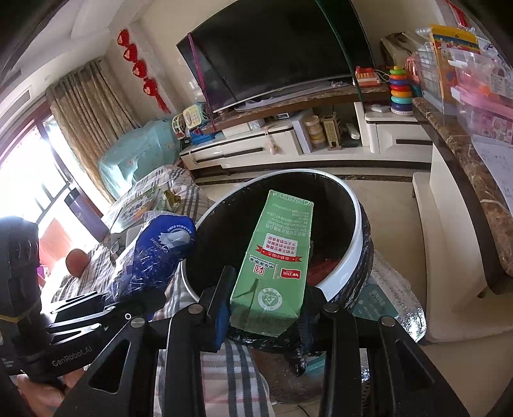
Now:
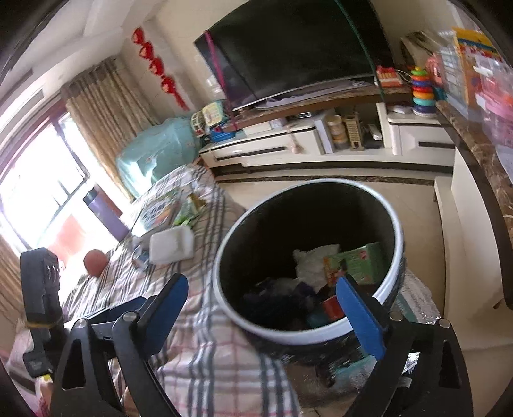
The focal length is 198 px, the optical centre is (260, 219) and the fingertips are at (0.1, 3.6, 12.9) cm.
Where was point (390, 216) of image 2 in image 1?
[351, 199]
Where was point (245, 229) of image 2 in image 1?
[213, 220]
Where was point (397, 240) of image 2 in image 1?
[356, 223]
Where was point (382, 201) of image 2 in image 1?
[345, 186]
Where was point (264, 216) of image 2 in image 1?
[234, 207]
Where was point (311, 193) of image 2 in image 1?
[280, 183]
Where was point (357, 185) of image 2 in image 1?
[321, 173]
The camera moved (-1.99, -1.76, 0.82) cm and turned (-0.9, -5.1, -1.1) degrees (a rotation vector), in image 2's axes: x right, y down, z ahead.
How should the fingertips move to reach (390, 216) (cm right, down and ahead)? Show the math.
Same point in image 1: (351, 199)
Lens distortion: too large to triangulate
Depth ~ 16.1 cm
Right of the camera ~ 12.5 cm
Down from the camera ~ -0.3 cm
Offset = (right, down, depth) - fingertips = (12.5, -0.3, 16.1) - (0.1, 3.6, 12.9) = (12.4, -3.9, 3.2) cm
Between the fingers? no
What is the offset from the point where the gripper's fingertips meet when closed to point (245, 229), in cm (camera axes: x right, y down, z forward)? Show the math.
Same point in image 1: (213, 220)
Lens distortion: small
Corrected for the turn = (213, 220) rotated by (0.9, 5.1, 1.1) degrees = (231, 216)
Parallax in x = 231 - 245 = -14 px
Pixels from centre = 231 - 260 = -29 px
Depth = (focal length * move right - pixels from centre * move ahead) / parallax = (198 * (-1.99) - (-29) * 0.82) / (-14) = (-394.02 - (-23.78)) / (-14) = -370.24 / (-14) = 26.4 cm
Right of the camera = (x - centre x) * depth / focal length = (245 - 260) * 26.4 / 198 = -2.0 cm
Down from the camera = (y - centre y) * depth / focal length = (229 - 219) * 26.4 / 198 = 1.3 cm
Offset = (right, down, depth) - fingertips = (-2.0, 1.3, 26.4) - (0.1, 3.6, 12.9) = (-2.1, -2.3, 13.5) cm
Between the fingers? no
